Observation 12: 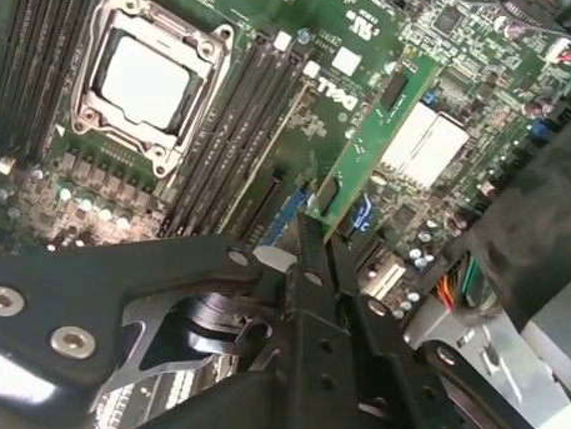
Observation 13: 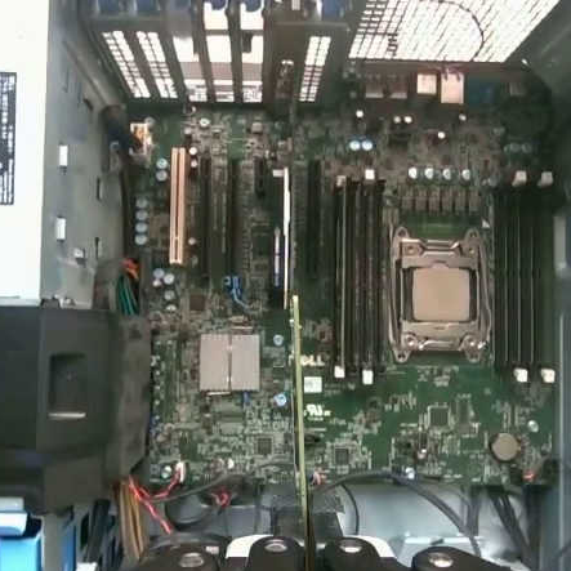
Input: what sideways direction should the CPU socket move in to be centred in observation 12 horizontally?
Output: Right
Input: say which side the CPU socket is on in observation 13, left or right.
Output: Right
